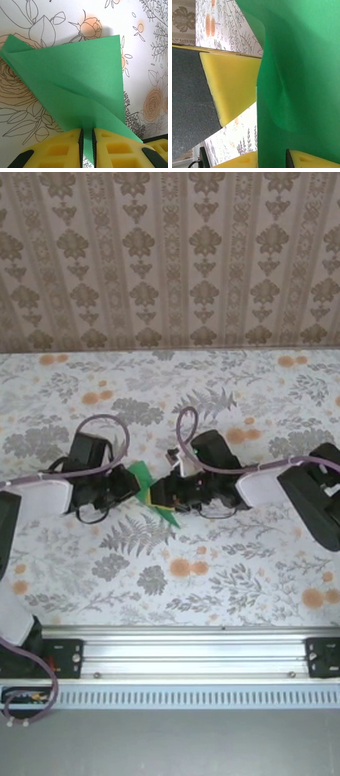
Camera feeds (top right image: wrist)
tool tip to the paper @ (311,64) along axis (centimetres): 1.2
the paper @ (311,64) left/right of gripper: right
